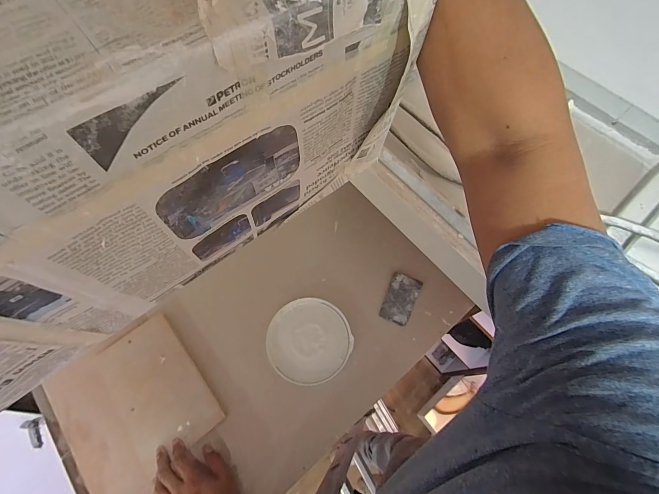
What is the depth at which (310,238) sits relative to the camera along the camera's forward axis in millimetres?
758

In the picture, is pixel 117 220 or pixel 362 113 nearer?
pixel 117 220

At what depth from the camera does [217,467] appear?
1.819 feet

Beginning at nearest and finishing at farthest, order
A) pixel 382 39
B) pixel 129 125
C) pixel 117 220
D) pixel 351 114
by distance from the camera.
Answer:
pixel 129 125
pixel 117 220
pixel 382 39
pixel 351 114

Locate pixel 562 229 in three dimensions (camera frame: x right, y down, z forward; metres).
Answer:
(0.149, -0.011, 0.202)

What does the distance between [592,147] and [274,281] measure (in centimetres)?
75.2

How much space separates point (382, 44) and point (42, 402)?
838mm

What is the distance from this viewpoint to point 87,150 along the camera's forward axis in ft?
0.49

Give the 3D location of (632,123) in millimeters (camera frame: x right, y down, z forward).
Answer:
(624, -254, 649)

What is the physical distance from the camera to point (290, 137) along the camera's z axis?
0.796ft

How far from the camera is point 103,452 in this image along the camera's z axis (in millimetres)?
580

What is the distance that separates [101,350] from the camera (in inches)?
25.47

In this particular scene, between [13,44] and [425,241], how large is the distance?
510mm

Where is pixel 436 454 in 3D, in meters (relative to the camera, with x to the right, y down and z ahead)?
(0.095, 0.184, 0.280)

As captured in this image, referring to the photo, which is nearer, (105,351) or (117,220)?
(117,220)

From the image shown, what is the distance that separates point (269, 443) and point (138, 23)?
2.172 feet

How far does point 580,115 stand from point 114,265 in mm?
931

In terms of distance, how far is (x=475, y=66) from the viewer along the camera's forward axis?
0.754 ft

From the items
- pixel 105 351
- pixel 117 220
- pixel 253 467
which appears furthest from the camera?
pixel 105 351

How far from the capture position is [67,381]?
2.039 feet

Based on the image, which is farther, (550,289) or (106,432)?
(106,432)

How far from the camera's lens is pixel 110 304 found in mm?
255

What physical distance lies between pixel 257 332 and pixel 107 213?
52.8 centimetres
